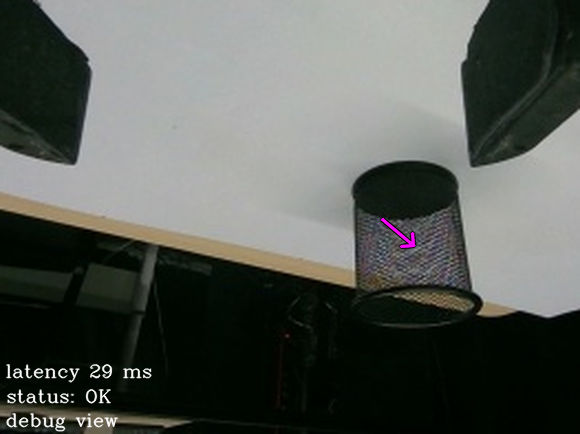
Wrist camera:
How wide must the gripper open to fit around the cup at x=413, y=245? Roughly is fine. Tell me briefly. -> Somewhere near 7 cm.
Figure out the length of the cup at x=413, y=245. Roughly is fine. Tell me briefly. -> About 12 cm.
